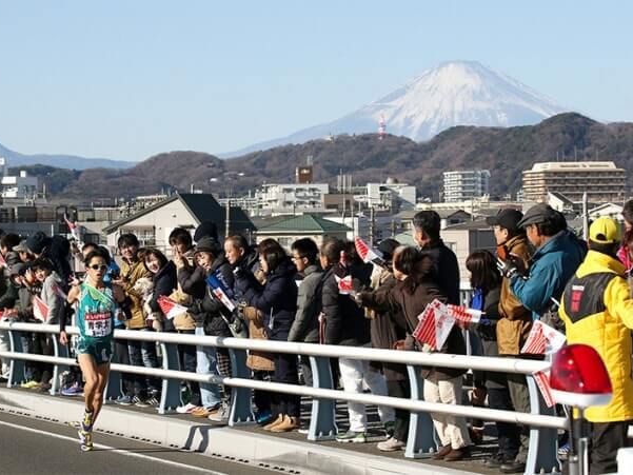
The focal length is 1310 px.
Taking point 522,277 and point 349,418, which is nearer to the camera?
point 522,277

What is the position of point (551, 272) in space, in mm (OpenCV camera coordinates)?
(1665, 246, 9294)

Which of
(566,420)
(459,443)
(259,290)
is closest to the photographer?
(566,420)

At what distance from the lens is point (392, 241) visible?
535 inches

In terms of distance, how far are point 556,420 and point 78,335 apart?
562 cm

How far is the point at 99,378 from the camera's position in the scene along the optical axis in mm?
12827

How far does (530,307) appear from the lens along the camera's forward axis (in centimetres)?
935

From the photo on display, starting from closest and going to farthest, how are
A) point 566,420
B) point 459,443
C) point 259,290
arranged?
point 566,420 < point 459,443 < point 259,290

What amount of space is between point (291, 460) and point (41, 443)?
328cm

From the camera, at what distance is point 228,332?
13647mm

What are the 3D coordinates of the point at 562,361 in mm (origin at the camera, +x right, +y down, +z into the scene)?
(1062, 536, 5649)

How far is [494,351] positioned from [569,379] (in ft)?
16.8

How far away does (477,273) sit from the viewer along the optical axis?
34.8 ft

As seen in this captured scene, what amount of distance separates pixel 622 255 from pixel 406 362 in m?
1.92

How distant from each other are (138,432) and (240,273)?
2242 mm

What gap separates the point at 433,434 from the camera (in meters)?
10.9

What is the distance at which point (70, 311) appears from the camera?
45.7 feet

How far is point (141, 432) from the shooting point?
1373cm

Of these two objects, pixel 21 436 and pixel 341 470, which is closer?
pixel 341 470

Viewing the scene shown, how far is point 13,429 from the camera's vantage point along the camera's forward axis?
1469cm

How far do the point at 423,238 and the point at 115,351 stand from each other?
18.0 feet

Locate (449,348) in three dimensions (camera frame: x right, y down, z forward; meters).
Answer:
(1.09, 0.91, 10.75)

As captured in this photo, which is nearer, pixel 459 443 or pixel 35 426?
pixel 459 443
